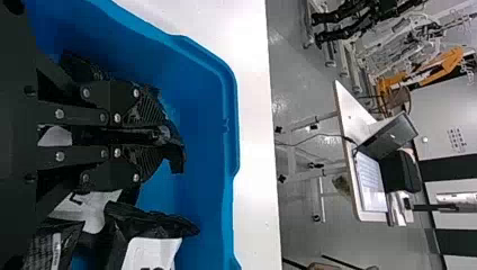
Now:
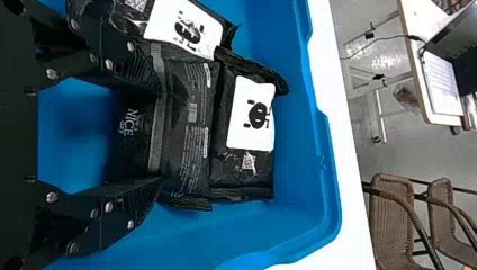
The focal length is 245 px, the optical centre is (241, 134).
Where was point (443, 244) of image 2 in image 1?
out of view
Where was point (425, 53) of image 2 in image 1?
[357, 154]
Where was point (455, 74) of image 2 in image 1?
[381, 173]
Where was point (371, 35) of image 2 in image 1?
[315, 127]
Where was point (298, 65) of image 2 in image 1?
[217, 201]
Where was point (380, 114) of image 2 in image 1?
[321, 193]
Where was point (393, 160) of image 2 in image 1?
[330, 240]
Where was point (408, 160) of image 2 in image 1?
[344, 241]
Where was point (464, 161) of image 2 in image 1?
[391, 243]
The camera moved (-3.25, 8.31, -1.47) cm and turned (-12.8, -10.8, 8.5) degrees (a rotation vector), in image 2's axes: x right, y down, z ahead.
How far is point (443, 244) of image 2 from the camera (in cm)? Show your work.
In image 1: out of view, so can't triangulate
Depth by eye ≈ 141.7 cm
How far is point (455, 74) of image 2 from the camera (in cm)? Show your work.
In image 1: (381, 173)
Lens distortion: small
Corrected for the turn = (381, 173) rotated by (12.8, 10.8, -8.5) degrees = (451, 92)
Parallax in y = 92 − 74 = 18 px
Pixels from centre = 92 − 134 = -42 px
Depth = (focal length × move down − pixels from centre × move ahead) ÷ parallax = (245 × 8.31 − (-42) × (-1.47)) ÷ 18 = (2035.95 − 61.74) ÷ 18 = 1974.21 ÷ 18 = 109.7 cm
